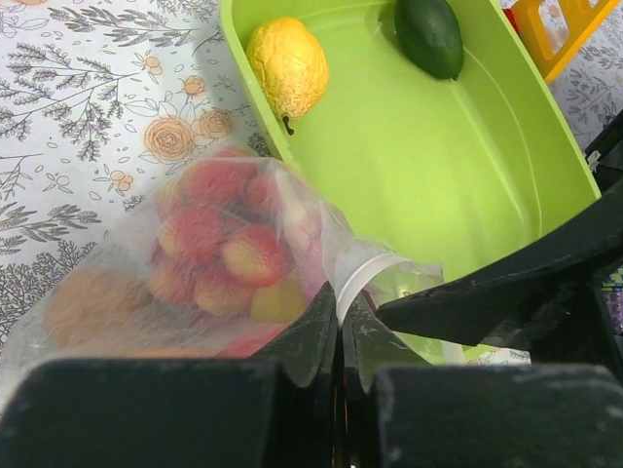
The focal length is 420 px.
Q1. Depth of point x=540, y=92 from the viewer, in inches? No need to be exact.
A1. 15 in or so.

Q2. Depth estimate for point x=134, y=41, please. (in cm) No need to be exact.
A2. Somewhere near 37 cm.

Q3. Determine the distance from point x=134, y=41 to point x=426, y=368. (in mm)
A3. That's roughly 412 mm.

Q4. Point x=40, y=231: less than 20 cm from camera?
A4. no

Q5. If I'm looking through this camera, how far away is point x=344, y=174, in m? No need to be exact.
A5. Estimated at 0.40 m.

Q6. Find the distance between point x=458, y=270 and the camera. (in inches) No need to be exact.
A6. Roughly 16 in.

